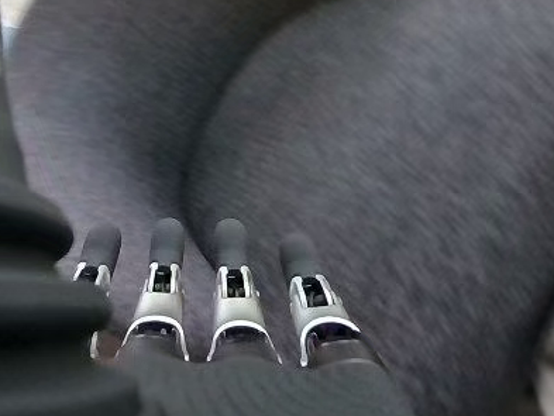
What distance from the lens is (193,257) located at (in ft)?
1.829

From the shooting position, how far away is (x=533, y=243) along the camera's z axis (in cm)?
40.1

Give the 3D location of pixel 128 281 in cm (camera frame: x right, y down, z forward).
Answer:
(-15.6, 7.9, 45.8)

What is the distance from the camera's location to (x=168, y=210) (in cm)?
64.8

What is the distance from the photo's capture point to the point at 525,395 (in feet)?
1.402

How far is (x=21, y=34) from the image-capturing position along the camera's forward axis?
0.673m

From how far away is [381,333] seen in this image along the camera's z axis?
0.413m

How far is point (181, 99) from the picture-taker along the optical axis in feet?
2.571

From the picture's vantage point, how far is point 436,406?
39.2cm

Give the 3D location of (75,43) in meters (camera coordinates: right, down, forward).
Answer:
(-0.351, -0.287, 0.697)

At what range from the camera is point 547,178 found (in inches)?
15.82
